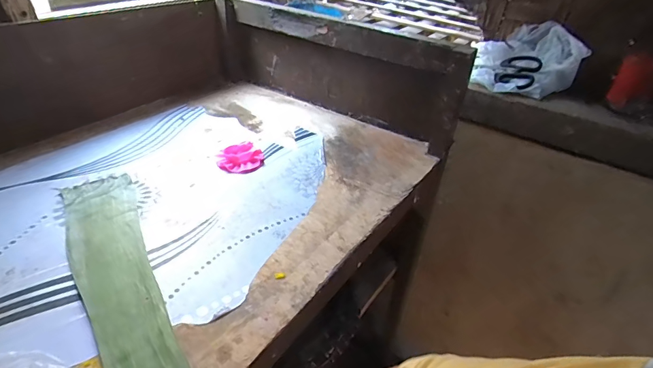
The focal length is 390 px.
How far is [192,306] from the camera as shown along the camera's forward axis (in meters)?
0.402

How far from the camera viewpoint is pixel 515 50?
0.689 metres

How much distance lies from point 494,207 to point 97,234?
68.7 centimetres

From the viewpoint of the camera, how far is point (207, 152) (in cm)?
65.0

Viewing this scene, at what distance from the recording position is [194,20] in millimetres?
809

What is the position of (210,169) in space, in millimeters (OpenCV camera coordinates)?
(-180, -23, 607)

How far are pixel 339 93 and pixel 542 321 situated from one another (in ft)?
2.098

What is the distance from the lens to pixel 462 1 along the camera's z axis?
73.2 centimetres

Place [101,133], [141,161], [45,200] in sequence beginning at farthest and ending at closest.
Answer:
[101,133] > [141,161] > [45,200]

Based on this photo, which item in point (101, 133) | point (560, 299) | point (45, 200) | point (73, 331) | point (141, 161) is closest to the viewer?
point (73, 331)

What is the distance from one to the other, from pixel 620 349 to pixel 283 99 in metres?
0.834

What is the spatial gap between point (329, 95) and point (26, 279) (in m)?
0.588

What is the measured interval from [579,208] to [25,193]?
2.850 ft

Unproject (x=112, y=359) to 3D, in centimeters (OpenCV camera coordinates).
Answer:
(-19.1, 15.7, 34.9)

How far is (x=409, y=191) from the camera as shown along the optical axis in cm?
59.5

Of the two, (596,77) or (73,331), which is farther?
(596,77)

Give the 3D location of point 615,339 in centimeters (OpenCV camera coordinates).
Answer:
(55.5, 29.7, 75.0)

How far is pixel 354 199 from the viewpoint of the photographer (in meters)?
0.568

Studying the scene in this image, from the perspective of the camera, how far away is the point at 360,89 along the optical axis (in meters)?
0.753

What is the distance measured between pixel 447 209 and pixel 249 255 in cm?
50.0

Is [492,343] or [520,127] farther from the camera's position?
[492,343]

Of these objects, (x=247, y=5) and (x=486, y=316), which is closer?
(x=247, y=5)

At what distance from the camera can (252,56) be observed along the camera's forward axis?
0.867m
